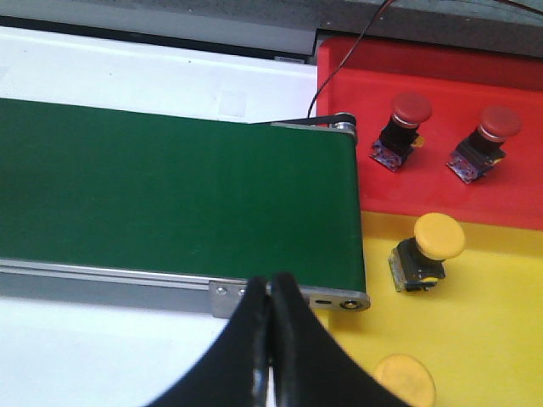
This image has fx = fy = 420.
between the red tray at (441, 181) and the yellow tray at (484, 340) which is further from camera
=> The red tray.
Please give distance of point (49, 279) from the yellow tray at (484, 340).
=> 34.8 cm.
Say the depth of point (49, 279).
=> 32.2 cm.
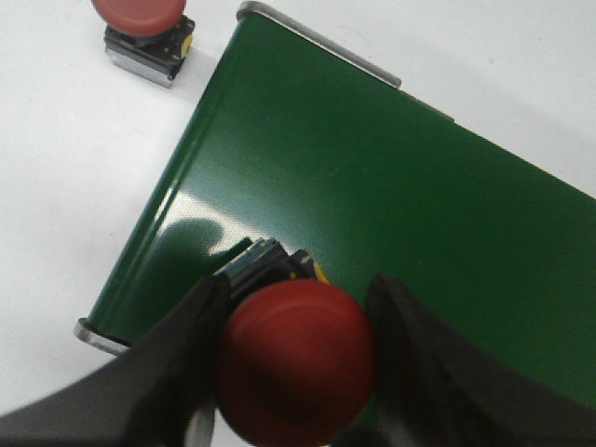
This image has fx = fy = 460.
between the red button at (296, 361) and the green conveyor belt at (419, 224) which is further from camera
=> The green conveyor belt.
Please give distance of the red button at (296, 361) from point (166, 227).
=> 10.2 cm.
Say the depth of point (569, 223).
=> 23.2 cm.
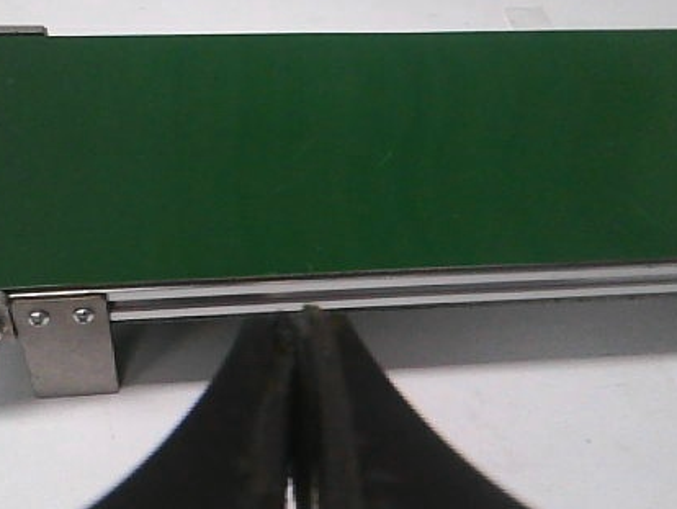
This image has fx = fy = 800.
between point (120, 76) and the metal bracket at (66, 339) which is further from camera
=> Point (120, 76).
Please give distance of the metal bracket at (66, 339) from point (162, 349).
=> 6.0 cm.
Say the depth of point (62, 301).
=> 28.6 cm.
